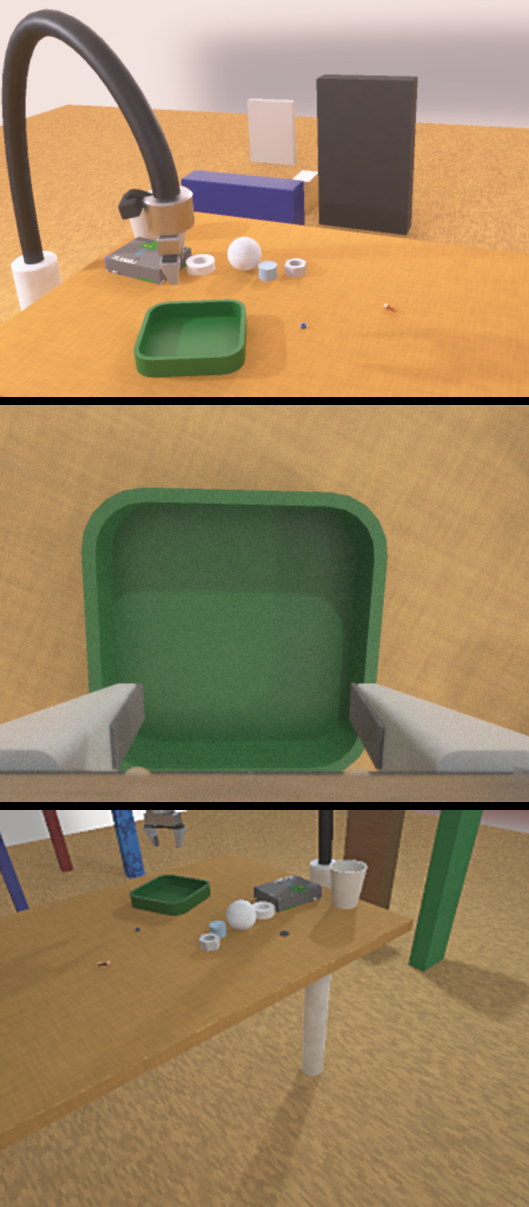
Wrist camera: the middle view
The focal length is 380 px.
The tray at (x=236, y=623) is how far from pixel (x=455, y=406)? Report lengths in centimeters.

18.6

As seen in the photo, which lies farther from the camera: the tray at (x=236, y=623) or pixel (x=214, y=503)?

tray at (x=236, y=623)

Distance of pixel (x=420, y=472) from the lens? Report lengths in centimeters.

23.4

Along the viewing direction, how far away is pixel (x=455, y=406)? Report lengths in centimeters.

22.8

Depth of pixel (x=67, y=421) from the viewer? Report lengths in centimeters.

20.9

